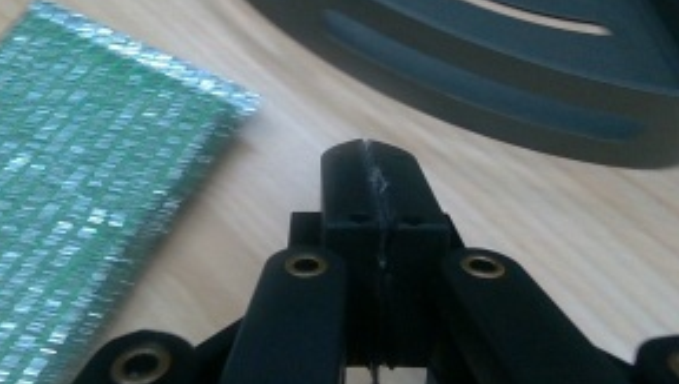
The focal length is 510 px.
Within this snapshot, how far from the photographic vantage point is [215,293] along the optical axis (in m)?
0.15

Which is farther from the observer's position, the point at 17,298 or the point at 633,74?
the point at 633,74

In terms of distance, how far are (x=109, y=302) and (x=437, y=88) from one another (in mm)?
126

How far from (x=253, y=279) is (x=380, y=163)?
0.07 metres

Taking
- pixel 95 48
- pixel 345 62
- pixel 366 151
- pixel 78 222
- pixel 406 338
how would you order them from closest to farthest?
pixel 406 338
pixel 366 151
pixel 78 222
pixel 95 48
pixel 345 62

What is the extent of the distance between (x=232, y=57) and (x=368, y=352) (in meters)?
0.14

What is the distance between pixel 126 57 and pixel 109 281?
74 millimetres

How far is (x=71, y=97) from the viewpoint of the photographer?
152mm

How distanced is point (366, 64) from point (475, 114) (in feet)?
0.14

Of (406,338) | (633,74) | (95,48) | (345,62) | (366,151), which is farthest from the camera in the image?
(633,74)

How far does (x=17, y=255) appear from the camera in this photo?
0.426 ft

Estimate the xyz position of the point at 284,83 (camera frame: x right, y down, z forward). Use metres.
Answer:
(-0.021, -0.041, 0.191)

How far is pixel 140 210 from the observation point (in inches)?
5.54

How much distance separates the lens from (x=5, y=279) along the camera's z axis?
127mm

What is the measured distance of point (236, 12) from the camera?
0.20 meters

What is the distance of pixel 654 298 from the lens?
0.17m

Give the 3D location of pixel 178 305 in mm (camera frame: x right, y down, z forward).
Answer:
(-47, 33, 148)

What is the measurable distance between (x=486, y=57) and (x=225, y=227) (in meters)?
0.10

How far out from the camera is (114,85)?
0.16m

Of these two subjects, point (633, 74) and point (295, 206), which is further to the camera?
point (633, 74)

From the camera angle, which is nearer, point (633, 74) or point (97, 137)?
point (97, 137)

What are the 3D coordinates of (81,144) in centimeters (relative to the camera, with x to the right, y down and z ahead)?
(-7.6, -1.4, 14.6)

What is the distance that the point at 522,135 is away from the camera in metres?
0.19
